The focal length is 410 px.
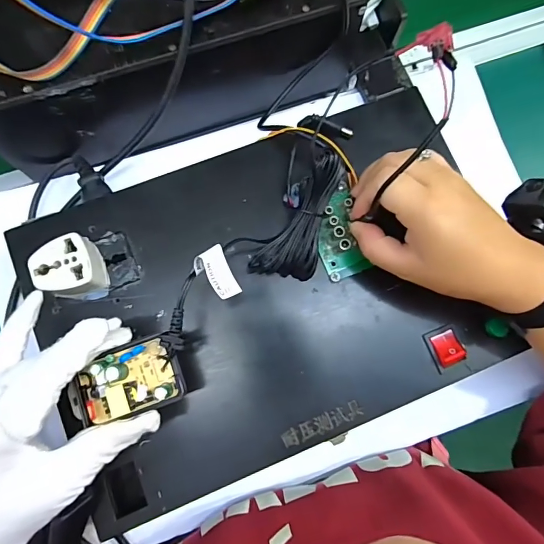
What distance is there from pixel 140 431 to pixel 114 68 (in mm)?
234

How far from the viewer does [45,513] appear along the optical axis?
0.728 feet

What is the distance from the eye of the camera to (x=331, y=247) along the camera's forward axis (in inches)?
12.28

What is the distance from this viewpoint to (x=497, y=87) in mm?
479

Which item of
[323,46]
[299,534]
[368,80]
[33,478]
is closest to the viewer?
[33,478]

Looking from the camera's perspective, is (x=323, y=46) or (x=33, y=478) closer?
(x=33, y=478)

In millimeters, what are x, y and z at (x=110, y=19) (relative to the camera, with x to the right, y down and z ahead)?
(-113, -177, 289)

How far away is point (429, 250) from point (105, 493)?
26.5cm

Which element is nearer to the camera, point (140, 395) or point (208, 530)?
point (140, 395)

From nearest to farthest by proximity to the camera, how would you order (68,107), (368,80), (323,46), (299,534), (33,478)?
1. (33,478)
2. (299,534)
3. (68,107)
4. (323,46)
5. (368,80)

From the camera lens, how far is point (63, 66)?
27.1 cm

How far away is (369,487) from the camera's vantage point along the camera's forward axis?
285mm

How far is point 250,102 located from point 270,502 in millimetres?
328

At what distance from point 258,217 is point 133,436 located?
0.172m

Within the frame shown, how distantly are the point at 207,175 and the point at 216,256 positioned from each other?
0.117 meters

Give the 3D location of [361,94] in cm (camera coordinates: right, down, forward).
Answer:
(8.7, -17.3, 40.1)

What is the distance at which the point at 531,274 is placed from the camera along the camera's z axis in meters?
0.258

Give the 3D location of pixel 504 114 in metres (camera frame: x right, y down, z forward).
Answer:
(0.273, -0.186, 0.484)

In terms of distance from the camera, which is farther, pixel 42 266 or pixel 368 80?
pixel 368 80

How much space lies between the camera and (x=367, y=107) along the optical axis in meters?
0.338

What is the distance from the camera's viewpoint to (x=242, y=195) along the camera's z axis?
320 millimetres

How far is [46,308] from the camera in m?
0.293

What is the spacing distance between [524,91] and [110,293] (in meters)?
0.477
